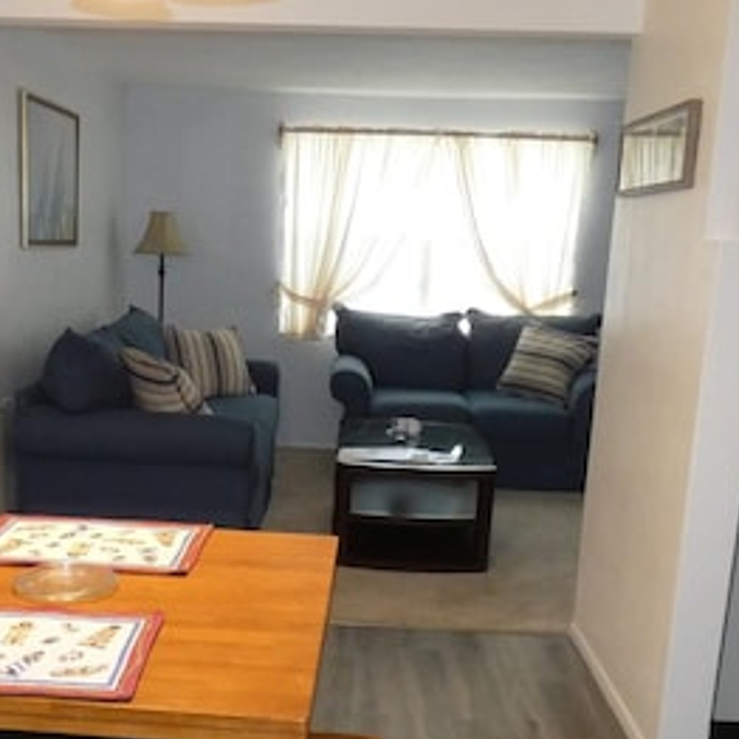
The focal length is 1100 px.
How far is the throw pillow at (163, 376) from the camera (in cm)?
478.1
